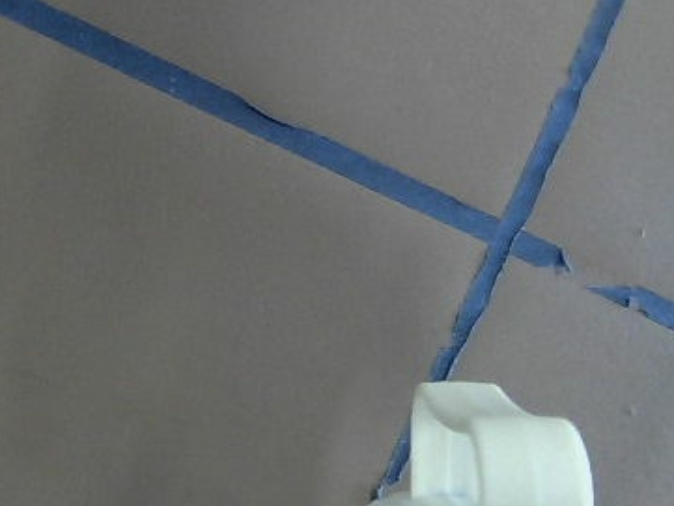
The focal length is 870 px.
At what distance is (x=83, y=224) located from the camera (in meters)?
0.297

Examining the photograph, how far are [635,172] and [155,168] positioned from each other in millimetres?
181

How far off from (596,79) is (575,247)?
6.2cm

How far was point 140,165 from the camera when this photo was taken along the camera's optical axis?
0.300 m

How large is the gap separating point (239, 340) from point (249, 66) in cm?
9.6

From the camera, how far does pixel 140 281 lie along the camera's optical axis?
0.993 feet

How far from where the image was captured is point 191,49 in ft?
0.987

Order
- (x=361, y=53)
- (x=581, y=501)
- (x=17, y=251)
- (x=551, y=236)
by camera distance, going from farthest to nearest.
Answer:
(x=551, y=236) → (x=361, y=53) → (x=17, y=251) → (x=581, y=501)

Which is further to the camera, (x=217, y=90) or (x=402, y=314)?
(x=402, y=314)

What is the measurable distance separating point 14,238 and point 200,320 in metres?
0.071

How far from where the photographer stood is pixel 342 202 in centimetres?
31.8

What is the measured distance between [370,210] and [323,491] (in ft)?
0.353

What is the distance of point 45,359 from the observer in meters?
0.296

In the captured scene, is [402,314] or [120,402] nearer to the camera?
[120,402]

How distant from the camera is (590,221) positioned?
0.342m

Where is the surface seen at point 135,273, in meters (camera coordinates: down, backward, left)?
(0.007, -0.302, 0.071)

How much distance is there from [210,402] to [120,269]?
58mm

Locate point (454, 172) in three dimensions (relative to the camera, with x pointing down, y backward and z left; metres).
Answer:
(-0.029, -0.327, -0.043)

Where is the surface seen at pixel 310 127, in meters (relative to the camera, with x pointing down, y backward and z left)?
(-0.044, -0.313, 0.010)

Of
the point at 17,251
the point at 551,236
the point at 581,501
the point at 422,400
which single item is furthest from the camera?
the point at 551,236

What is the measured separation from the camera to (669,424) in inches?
14.09

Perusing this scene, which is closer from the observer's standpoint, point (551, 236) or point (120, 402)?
point (120, 402)

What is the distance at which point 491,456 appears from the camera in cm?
15.0
